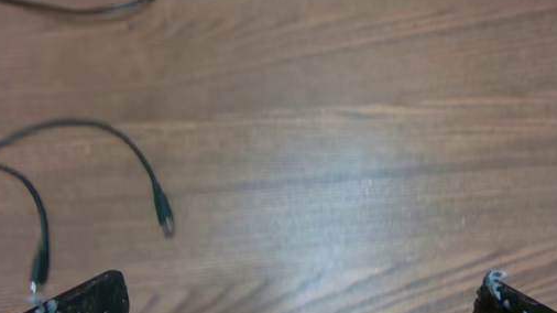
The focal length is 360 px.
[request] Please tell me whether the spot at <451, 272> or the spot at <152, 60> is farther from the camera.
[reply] The spot at <152, 60>
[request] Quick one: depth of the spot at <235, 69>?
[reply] Approx. 386 mm
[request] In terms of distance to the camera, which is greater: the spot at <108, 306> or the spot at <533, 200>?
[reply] The spot at <533, 200>
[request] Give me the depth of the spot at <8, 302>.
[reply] Approx. 304 mm
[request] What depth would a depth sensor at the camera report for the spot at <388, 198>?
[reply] Approx. 341 mm
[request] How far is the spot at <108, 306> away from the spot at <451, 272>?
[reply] Approx. 313 mm
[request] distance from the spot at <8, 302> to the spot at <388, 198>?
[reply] Approx. 338 mm
